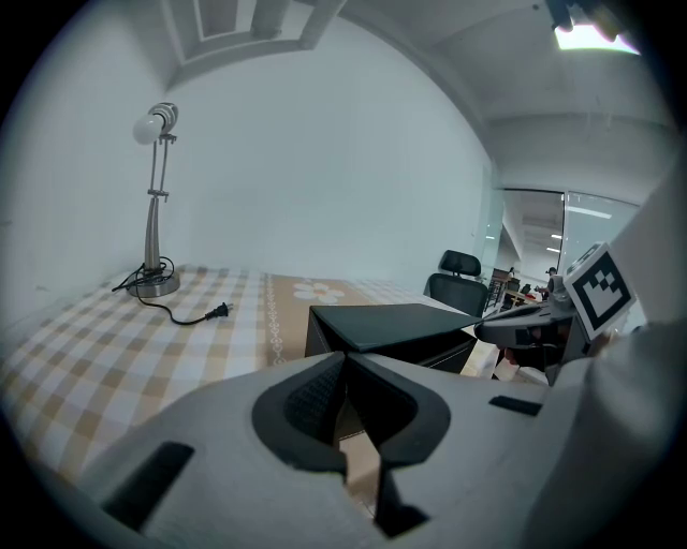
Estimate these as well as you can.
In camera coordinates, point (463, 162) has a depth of 41.8 in.
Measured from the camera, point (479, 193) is 51.6 in away.
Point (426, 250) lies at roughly 40.8 in from the camera.
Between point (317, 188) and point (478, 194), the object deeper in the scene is point (478, 194).
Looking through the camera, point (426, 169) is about 34.1 in away.
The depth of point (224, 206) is 18.5 in.
